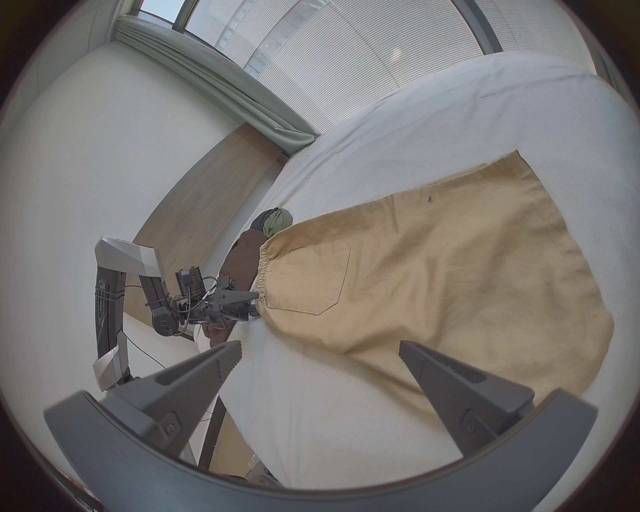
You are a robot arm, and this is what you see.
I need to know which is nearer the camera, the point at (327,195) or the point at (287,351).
Depth-wise, of the point at (327,195) and the point at (287,351), the nearer is the point at (287,351).
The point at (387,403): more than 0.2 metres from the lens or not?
Nope.
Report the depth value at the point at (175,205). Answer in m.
The distance between the camera and the point at (175,205) comes out to 0.764 metres.
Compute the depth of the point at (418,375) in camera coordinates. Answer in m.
The estimated depth of the point at (418,375) from the camera is 0.071 metres.
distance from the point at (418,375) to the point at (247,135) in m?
Straight-line distance, the point at (418,375) to the point at (247,135): 1.533 metres.
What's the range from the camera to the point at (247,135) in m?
The estimated depth of the point at (247,135) from the camera is 1.090 metres.
